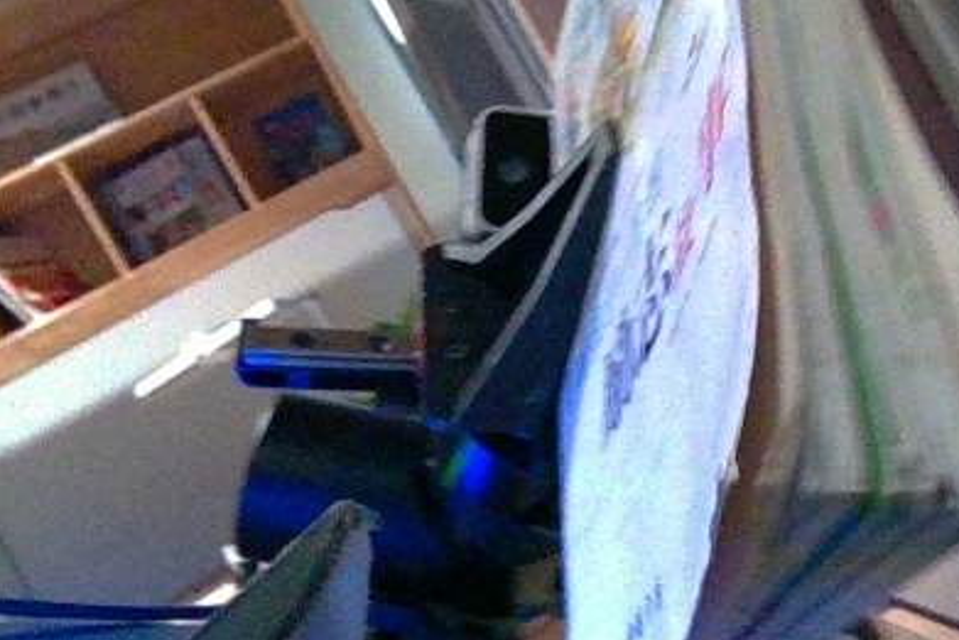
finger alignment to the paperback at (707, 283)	Right: 0.6 centimeters; up: 1.6 centimeters.
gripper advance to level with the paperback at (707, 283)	2.5 centimeters.
